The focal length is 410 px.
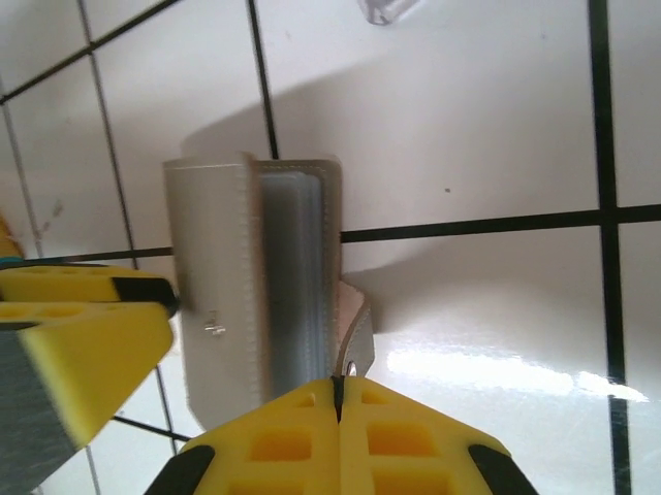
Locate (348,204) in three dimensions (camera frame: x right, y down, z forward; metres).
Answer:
(0.006, -0.016, 0.136)

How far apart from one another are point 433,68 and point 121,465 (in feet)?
0.93

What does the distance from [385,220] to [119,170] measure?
14.2 cm

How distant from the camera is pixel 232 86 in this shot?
152mm

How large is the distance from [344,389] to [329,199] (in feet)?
0.24

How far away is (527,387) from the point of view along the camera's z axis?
117 mm

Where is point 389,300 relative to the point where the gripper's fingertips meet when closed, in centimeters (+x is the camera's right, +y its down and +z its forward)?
(1.8, -1.8, 4.2)

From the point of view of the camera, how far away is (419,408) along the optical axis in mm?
75

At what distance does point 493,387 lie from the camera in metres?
0.12

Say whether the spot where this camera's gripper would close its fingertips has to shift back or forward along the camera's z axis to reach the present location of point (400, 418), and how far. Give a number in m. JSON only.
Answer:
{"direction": "back", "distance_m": 0.022}

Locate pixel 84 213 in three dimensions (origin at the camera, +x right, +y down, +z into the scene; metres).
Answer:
(-0.135, -0.021, 0.222)

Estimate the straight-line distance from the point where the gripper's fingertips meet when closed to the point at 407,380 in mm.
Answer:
51

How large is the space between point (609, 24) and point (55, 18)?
23.8 cm

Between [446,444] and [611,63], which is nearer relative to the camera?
[446,444]

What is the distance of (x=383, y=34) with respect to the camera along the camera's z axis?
119 millimetres

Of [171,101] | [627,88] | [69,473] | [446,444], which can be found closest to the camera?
[446,444]

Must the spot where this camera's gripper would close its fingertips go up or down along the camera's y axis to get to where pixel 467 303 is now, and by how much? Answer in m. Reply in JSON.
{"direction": "up", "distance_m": 0.019}

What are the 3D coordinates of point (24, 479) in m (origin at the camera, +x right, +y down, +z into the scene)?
(-0.077, 0.057, 0.102)

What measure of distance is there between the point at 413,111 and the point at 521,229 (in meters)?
0.04

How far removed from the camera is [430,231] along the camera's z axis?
0.12 metres

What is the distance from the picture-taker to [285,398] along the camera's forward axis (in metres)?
0.08

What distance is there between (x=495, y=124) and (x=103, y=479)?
317 mm

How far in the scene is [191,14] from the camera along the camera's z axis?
15.6 centimetres

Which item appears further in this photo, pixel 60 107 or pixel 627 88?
pixel 60 107

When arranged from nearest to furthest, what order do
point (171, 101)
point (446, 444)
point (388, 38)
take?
1. point (446, 444)
2. point (388, 38)
3. point (171, 101)

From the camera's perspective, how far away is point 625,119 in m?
0.09

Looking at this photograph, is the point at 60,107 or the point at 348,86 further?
the point at 60,107
